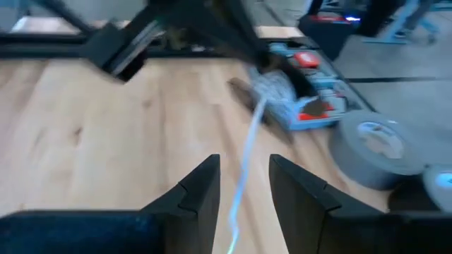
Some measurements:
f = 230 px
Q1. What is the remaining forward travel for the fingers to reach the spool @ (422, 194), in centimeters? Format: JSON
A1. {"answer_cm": 14.8}

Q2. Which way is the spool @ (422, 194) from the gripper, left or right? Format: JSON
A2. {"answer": "right"}

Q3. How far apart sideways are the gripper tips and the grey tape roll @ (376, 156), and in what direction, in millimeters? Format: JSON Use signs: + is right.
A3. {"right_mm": 220}

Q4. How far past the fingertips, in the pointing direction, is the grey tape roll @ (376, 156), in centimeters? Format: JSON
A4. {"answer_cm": 21.0}

